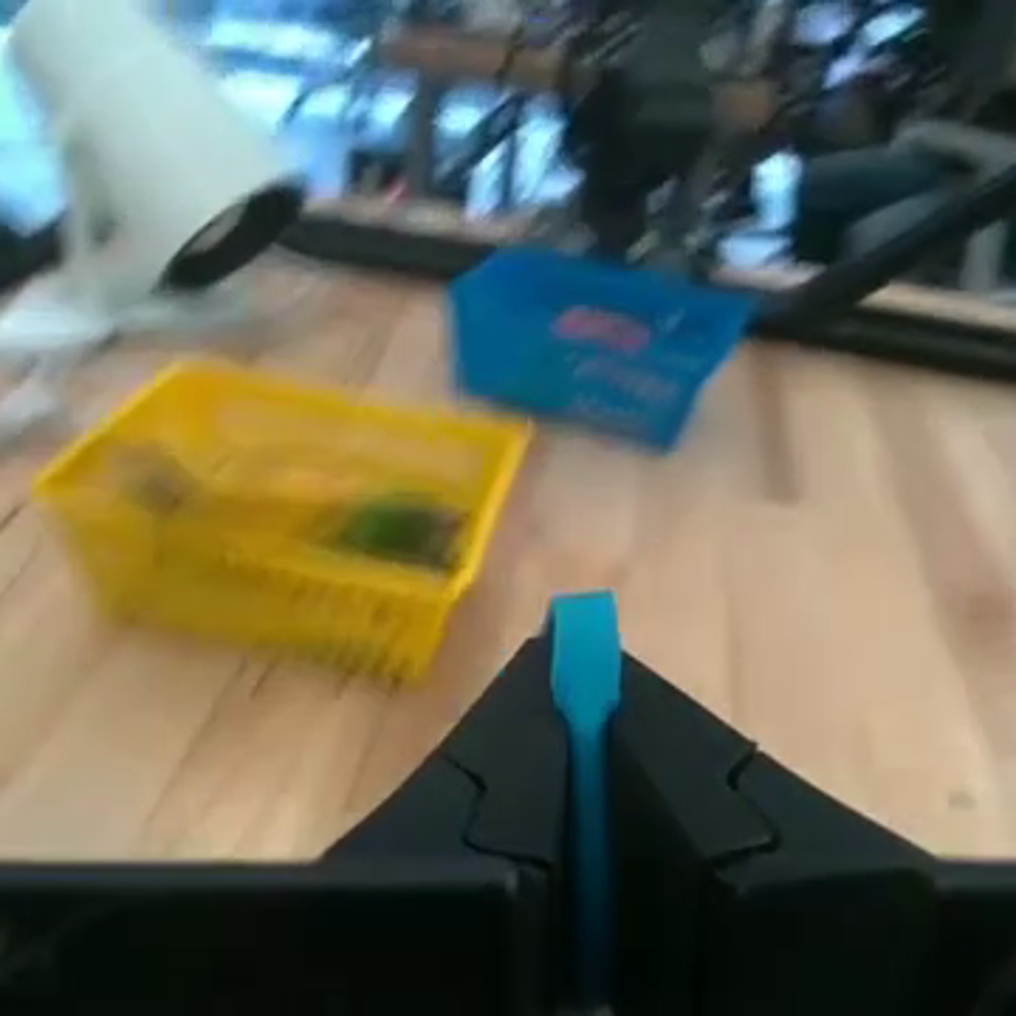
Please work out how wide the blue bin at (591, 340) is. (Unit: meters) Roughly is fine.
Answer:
About 0.14 m across.
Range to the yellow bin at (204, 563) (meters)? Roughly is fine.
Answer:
Its depth is about 0.30 m.
